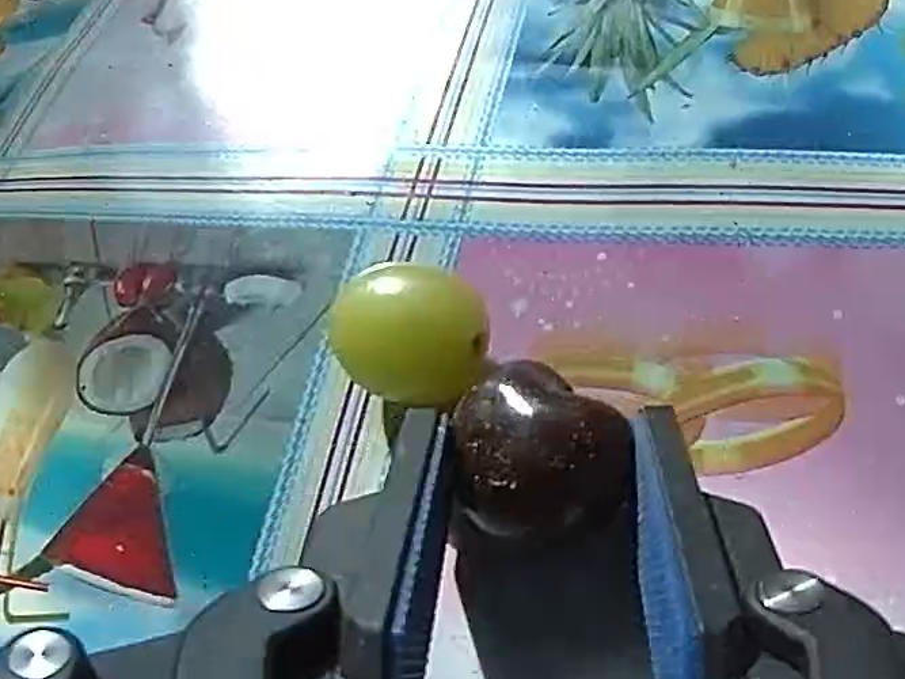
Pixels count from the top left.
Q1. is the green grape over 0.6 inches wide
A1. yes

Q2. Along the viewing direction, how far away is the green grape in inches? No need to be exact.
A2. 5

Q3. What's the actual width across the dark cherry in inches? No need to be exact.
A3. 1

